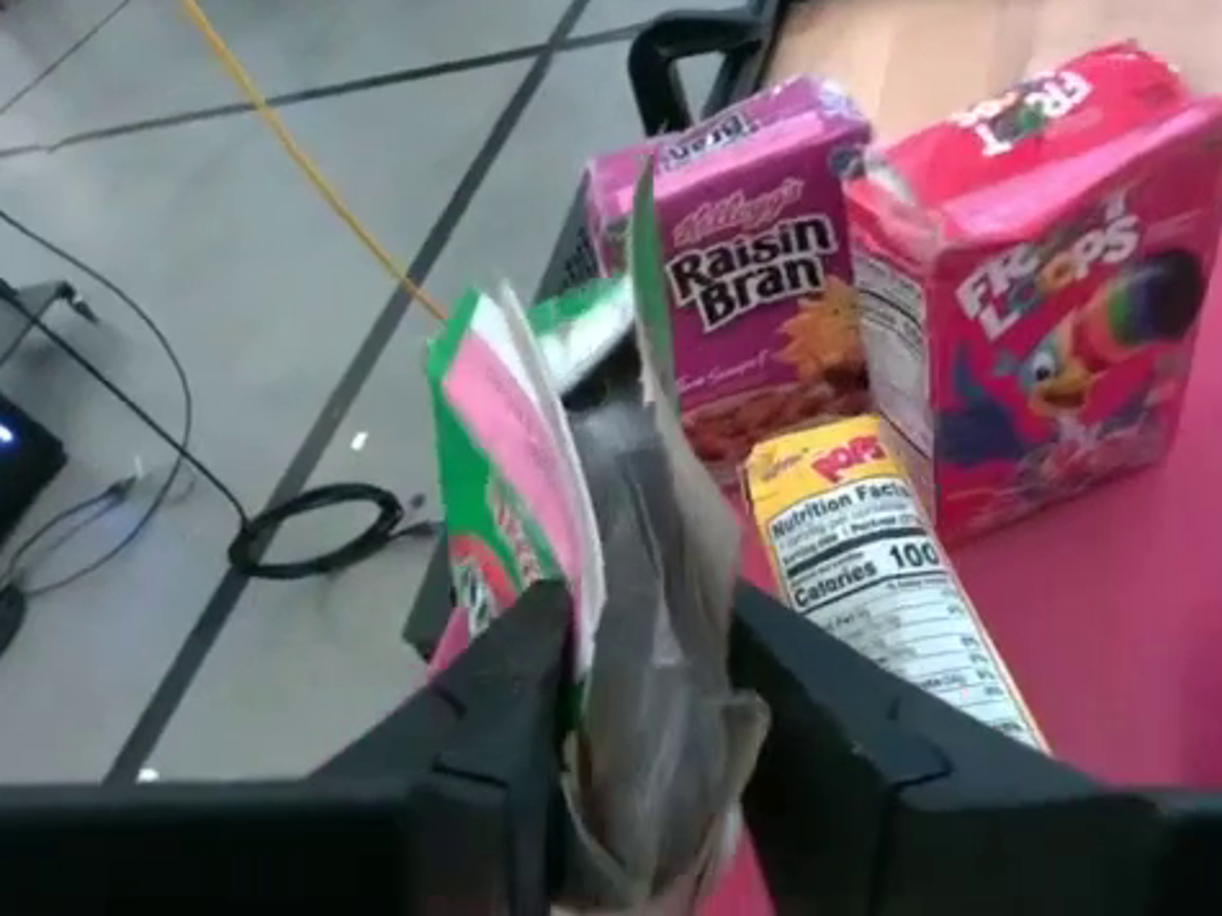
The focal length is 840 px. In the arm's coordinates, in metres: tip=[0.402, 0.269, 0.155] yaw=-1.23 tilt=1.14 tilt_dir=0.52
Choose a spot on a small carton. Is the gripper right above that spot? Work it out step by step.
Small carton: at (510, 479)
Going straight down, the gripper lands at: (634, 607)
Error right in the picture ≈ -0.009 m
Error up in the picture ≈ 0.010 m
Picture right, in the arm's axes = (cos(yaw), sin(yaw)) = (cos(-1.23), sin(-1.23)) = (0.334, -0.942)
Picture up, in the arm's axes = (-sin(yaw), cos(yaw)) = (0.942, 0.334)
Move = error right × picture right + error up × picture up = -0.009 × (0.334, -0.942) + 0.010 × (0.942, 0.334) = (0.006, 0.012) m
New position = tip + move = (0.402, 0.269) + (0.006, 0.012) = (0.408, 0.281) m
Distance to move = √(0.006² + 0.012²) = 0.013 m
Lined up (within 0.02 m)? 0.013 < 0.02, so yes
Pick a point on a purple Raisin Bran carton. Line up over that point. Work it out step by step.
Purple Raisin Bran carton: at (749, 235)
Going straight down, the gripper lands at: (634, 607)
Error right in the picture ≈ 0.028 m
Error up in the picture ≈ 0.135 m
Picture right, in the arm's axes = (cos(yaw), sin(yaw)) = (cos(-1.23), sin(-1.23)) = (0.334, -0.942)
Picture up, in the arm's axes = (-sin(yaw), cos(yaw)) = (0.942, 0.334)
Move = error right × picture right + error up × picture up = 0.028 × (0.334, -0.942) + 0.135 × (0.942, 0.334) = (0.137, 0.019) m
New position = tip + move = (0.402, 0.269) + (0.137, 0.019) = (0.539, 0.288) m
Distance to move = √(0.137² + 0.019²) = 0.138 m
Already lined up (within 0.02 m)? 0.138 ≥ 0.02, so no
